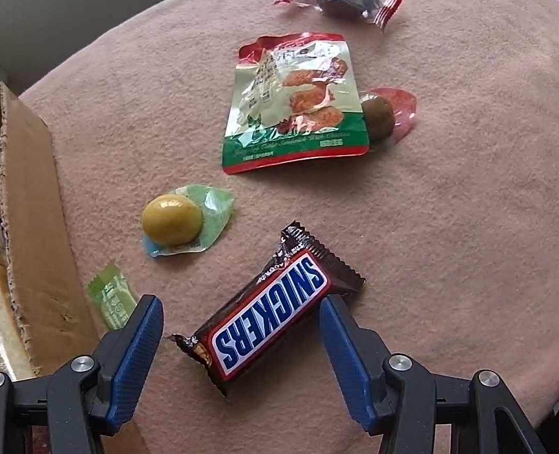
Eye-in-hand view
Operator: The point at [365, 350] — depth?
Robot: Roughly 8.3 cm.
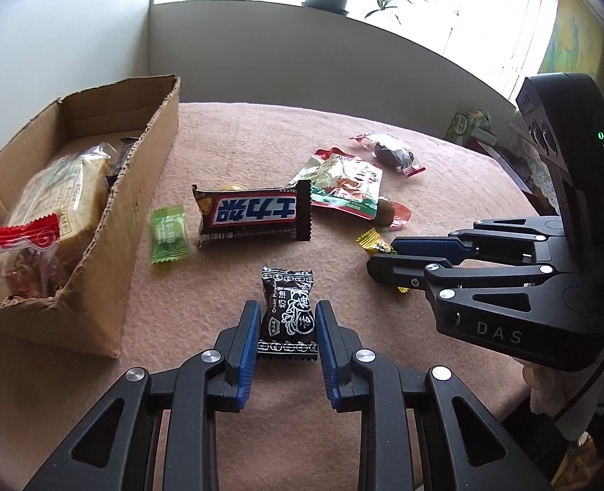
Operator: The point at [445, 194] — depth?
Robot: Roughly 26.8 cm.
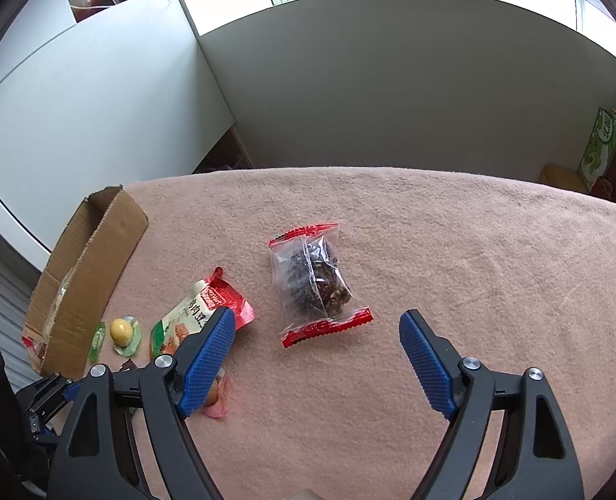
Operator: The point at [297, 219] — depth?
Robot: Roughly 20.9 cm.
